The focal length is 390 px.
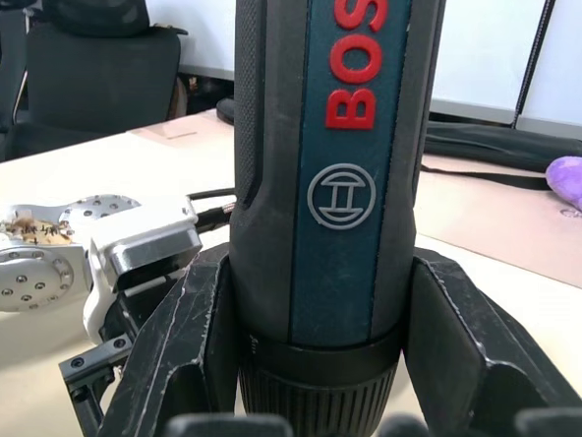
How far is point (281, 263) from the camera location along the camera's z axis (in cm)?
6.9

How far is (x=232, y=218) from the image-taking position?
7.4 cm

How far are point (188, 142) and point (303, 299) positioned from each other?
63.8 centimetres

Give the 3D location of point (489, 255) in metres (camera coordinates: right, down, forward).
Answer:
(0.185, 0.034, 0.360)

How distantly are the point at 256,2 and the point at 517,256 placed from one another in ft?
1.228

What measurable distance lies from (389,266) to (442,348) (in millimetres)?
16

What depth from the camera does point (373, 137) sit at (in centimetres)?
6.4

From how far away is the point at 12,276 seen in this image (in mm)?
214

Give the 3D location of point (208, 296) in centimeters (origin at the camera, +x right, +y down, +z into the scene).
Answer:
(-1.4, 1.3, 6.8)

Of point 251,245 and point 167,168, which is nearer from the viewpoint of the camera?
point 251,245

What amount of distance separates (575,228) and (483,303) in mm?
430

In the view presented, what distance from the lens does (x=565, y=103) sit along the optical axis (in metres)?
0.721

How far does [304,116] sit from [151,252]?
0.362 ft

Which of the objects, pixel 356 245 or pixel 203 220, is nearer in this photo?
pixel 356 245

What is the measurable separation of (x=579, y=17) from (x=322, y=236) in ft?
2.816

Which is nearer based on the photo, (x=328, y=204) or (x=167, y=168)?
(x=328, y=204)

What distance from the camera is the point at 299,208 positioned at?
0.066 meters

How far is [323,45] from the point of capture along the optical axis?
0.196 ft

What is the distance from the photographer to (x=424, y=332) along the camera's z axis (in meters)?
0.075

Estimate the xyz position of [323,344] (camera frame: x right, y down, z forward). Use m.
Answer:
(0.006, 0.024, 0.074)

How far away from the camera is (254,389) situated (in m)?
0.086

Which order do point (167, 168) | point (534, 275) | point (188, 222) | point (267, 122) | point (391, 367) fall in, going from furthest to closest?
1. point (167, 168)
2. point (534, 275)
3. point (188, 222)
4. point (391, 367)
5. point (267, 122)

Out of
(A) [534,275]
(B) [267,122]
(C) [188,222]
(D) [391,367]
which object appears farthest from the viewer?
(A) [534,275]
